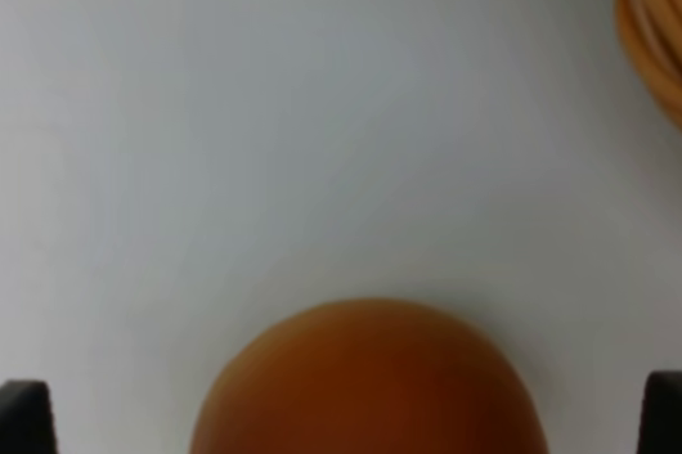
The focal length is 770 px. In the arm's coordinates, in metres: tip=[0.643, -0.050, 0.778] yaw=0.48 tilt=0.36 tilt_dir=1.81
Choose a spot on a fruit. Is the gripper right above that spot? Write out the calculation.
Fruit: pixel (369, 414)
Spot straight below the gripper: (332, 373)
Offset right in the picture ≈ 0.006 m
Offset up in the picture ≈ -0.008 m
Picture right, in the arm's axes = (cos(yaw), sin(yaw)) = (cos(0.48), sin(0.48)) = (0.887, 0.462)
Picture up, in the arm's axes = (-sin(yaw), cos(yaw)) = (-0.462, 0.887)
Move = offset right * picture right + offset up * picture up = 0.006 * (0.887, 0.462) + (-0.008) * (-0.462, 0.887) = (0.009, -0.004) m
Target = tip + move = (0.643, -0.050) + (0.009, -0.004) = (0.652, -0.054) m
Distance to move = sqrt(0.009^2 + (-0.004)^2) = 0.010 m
Lined up (within 0.02 m)? 0.010 < 0.02, so yes
